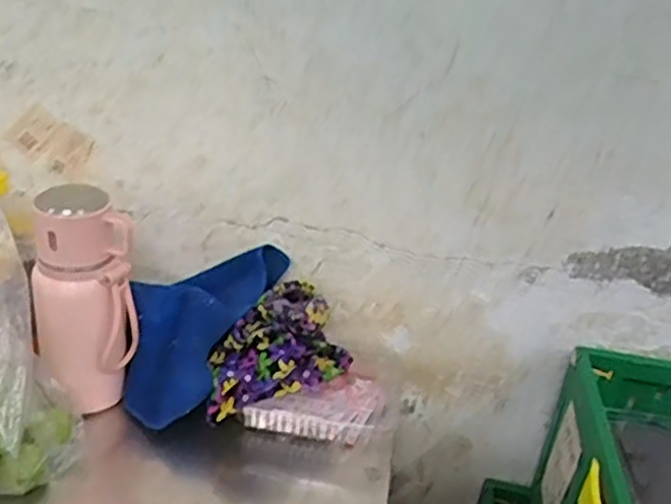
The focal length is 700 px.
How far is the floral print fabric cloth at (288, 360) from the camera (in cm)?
66.6
